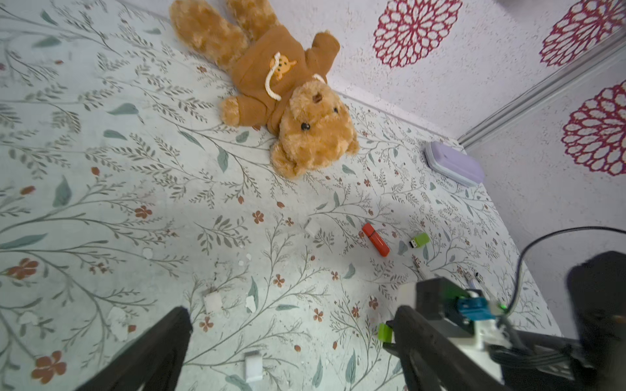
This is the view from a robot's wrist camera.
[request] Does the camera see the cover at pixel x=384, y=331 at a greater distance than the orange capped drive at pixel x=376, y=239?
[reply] No
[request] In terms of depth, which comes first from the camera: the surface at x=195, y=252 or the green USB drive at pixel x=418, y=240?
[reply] The surface at x=195, y=252
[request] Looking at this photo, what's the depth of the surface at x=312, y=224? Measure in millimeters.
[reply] 322 mm
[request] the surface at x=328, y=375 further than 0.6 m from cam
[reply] No
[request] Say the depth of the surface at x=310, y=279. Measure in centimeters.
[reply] 28 cm
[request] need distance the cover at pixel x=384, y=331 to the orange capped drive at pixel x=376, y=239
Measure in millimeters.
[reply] 126 mm
